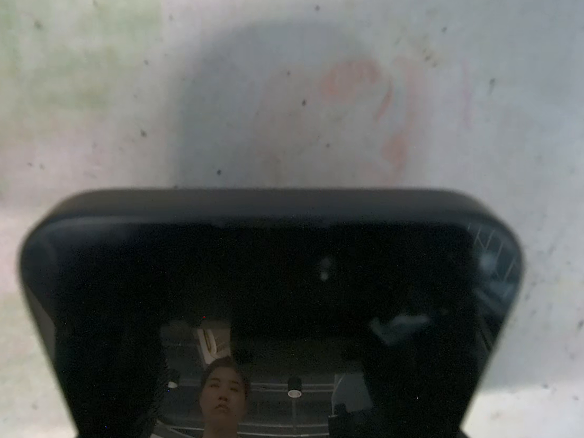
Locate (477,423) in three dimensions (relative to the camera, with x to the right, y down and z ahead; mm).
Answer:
(53, 55, 111)

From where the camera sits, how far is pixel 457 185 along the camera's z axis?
86 millimetres

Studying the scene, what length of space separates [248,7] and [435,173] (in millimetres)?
53

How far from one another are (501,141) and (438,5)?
0.032 meters

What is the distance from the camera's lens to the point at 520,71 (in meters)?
0.080

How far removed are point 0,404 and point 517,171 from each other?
13.8 cm

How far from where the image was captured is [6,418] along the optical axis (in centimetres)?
8.8

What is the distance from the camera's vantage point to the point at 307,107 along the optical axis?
0.076 m

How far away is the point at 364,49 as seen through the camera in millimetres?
74

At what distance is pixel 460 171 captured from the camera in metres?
0.086

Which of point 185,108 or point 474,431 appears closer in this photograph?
point 185,108

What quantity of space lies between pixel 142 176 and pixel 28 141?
0.024 m

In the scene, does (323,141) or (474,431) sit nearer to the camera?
(323,141)

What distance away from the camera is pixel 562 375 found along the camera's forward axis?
0.109 metres

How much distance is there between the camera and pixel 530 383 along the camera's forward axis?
0.357 ft

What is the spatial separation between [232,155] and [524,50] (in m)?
0.065

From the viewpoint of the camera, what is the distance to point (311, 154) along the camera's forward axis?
79 mm

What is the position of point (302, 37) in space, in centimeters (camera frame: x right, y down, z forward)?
(0.2, -3.4, 7.2)

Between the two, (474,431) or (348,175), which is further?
(474,431)

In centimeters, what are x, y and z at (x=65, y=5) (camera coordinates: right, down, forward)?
(-4.4, -3.8, 6.4)
